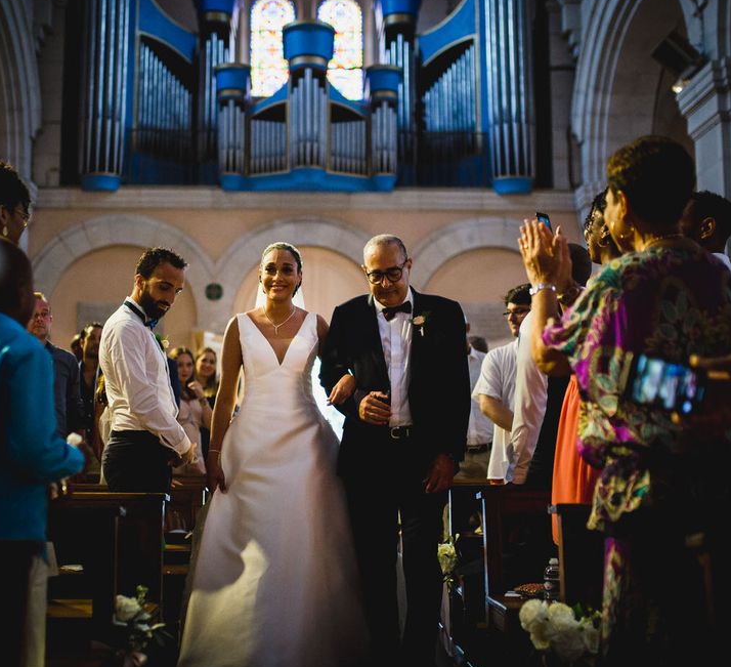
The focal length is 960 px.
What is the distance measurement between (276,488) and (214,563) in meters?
0.41

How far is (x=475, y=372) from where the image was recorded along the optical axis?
7976 millimetres

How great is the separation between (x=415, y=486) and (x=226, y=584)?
894 mm

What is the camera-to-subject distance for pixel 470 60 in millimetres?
12576

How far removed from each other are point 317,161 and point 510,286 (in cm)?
286

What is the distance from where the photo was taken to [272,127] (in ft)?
39.4

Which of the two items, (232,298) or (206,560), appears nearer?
(206,560)

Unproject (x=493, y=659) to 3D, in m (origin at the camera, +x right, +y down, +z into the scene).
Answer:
(0.57, 1.44, 4.23)

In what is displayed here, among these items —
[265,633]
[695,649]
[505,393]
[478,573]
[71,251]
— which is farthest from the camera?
[71,251]

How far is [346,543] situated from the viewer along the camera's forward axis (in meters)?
4.14

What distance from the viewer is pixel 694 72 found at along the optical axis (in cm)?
842

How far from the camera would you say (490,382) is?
5674mm

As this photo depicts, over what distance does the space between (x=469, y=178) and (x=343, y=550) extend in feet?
29.3

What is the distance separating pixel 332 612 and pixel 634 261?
224 cm

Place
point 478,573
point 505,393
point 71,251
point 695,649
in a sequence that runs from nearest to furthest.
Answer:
point 695,649, point 478,573, point 505,393, point 71,251

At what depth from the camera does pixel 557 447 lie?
3238 mm

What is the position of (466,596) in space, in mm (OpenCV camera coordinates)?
(495, 1291, 4696)

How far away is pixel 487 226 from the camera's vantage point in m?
12.0

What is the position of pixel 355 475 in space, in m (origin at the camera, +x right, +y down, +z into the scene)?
(-0.04, 0.60, 4.03)

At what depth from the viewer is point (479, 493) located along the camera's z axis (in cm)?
407

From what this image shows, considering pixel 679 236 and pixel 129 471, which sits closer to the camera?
pixel 679 236

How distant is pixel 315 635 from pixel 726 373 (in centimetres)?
233
